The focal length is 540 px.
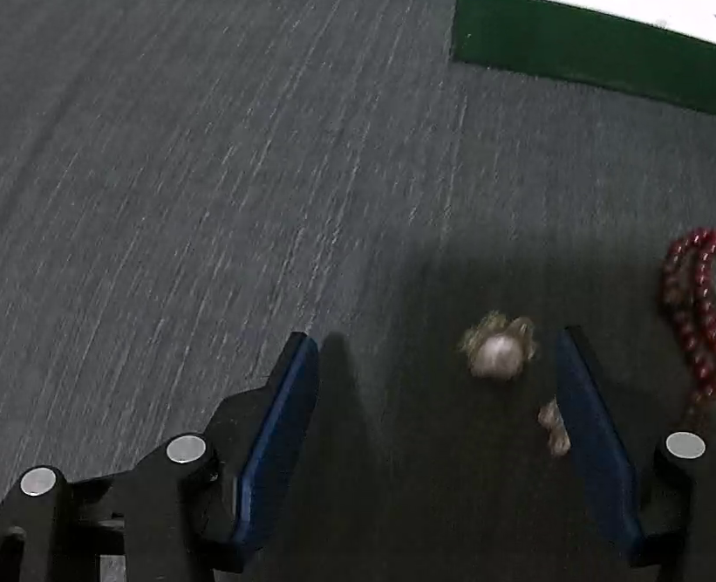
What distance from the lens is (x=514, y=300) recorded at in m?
0.149

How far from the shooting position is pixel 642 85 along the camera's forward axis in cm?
18.0

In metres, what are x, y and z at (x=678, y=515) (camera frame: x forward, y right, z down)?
(0.064, 0.045, 0.035)

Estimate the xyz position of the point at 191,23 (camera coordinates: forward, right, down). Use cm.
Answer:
(20.7, -7.7, -11.3)

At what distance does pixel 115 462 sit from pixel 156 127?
0.116m

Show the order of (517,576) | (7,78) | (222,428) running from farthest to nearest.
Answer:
(7,78) > (517,576) > (222,428)

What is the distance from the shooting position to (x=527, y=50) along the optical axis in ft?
0.587

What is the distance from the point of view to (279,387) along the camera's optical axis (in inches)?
3.91

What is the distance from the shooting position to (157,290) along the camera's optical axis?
0.152m

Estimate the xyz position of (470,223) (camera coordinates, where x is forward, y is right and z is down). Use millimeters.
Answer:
(160, 34, -20)

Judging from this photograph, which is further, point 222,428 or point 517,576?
point 517,576

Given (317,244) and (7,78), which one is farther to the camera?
(7,78)

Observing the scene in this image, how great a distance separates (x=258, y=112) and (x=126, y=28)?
94mm

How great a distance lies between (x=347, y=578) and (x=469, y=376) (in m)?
0.062

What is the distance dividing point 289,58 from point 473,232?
0.102 m

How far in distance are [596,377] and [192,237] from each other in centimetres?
12.1

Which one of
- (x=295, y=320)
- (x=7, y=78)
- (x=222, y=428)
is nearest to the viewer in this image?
(x=222, y=428)

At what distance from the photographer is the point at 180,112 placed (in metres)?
0.183

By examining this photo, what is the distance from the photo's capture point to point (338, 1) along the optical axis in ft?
0.692

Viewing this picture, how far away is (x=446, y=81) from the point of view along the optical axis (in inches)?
7.38

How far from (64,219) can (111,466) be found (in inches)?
3.32

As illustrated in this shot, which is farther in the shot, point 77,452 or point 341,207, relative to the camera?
point 341,207

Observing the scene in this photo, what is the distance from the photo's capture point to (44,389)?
138mm
